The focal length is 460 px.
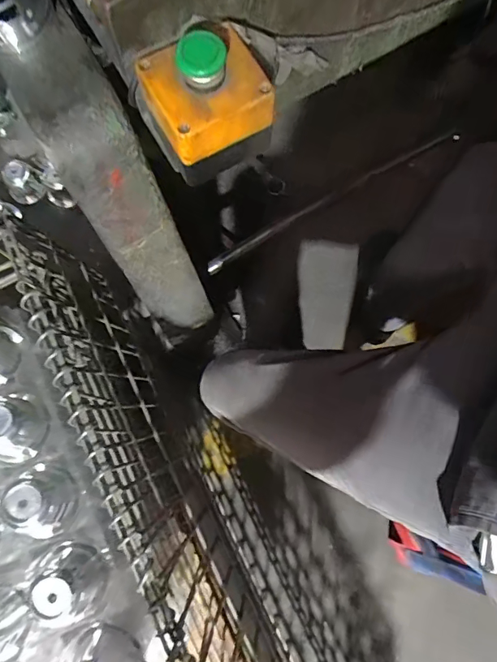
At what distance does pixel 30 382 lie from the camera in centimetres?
62.7

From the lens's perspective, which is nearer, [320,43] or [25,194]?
[320,43]

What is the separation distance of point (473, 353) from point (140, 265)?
0.435 meters

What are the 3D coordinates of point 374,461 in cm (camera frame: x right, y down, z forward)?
(12.4, 12.8, 44.6)

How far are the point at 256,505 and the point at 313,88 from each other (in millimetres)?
775

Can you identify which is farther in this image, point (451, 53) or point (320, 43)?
point (451, 53)

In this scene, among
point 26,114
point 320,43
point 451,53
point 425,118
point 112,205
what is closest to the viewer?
point 320,43

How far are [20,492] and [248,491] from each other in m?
0.513

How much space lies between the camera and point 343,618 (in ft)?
2.954

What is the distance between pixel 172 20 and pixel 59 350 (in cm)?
35.9

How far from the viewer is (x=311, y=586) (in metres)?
0.915

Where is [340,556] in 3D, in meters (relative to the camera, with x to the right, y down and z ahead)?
(0.187, 0.458, 0.925)

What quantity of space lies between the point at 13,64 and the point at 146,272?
0.284 meters

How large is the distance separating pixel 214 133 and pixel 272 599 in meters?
0.891

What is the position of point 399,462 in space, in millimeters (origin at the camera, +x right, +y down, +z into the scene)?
(144, 126, 435)

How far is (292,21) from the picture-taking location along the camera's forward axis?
0.395 meters

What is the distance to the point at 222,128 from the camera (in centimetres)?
32.1

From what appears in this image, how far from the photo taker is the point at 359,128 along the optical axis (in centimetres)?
99.2

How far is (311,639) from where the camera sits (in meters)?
0.891

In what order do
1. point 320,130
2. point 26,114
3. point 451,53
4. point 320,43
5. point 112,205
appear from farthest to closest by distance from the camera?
point 320,130, point 451,53, point 112,205, point 26,114, point 320,43

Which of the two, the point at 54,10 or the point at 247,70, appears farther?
the point at 54,10

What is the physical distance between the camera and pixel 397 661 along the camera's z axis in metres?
0.880

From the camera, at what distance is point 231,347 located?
3.280 feet
